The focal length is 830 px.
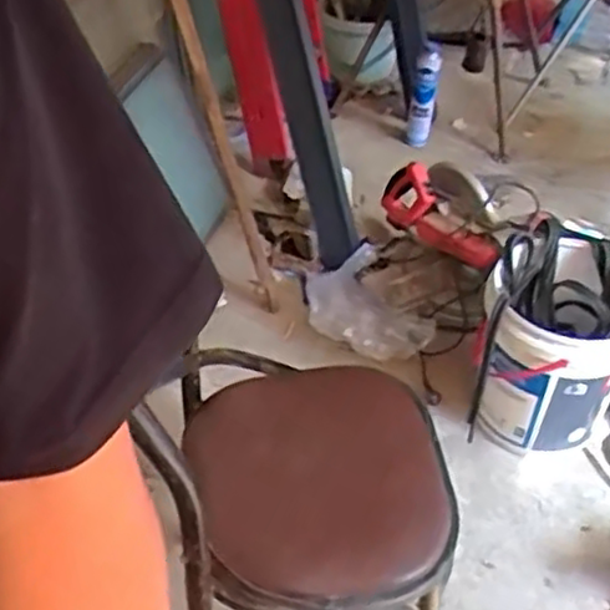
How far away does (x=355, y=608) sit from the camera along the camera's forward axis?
3.475 feet

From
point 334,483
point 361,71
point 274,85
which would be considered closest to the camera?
point 334,483

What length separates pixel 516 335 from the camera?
158.6cm

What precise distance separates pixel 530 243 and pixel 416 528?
0.815 metres

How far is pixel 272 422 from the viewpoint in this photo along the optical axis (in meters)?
1.243

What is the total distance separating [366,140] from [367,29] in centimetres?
36.4

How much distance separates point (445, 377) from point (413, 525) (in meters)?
0.794

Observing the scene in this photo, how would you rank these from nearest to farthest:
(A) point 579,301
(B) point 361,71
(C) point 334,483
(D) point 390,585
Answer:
1. (D) point 390,585
2. (C) point 334,483
3. (A) point 579,301
4. (B) point 361,71

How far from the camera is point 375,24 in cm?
269.7

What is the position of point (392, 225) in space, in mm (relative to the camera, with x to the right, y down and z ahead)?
(242, -217, 2307)

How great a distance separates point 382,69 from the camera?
9.068 ft

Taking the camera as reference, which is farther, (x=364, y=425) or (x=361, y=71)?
(x=361, y=71)

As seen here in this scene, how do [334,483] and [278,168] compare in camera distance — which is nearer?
[334,483]

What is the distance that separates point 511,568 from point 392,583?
24.79 inches

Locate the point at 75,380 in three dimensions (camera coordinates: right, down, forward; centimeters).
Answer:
(-9.3, 3.1, 33.3)

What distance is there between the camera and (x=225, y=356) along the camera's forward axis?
1.333 metres

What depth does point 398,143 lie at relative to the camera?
2.692 metres

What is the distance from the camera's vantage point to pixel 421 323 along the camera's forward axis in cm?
195.9

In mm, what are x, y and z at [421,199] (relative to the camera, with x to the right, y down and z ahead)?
(271, -245, 1954)

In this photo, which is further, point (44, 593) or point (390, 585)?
point (390, 585)

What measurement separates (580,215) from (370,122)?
796 mm

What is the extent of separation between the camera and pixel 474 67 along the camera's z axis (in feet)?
9.104

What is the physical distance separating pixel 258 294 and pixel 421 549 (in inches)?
45.04
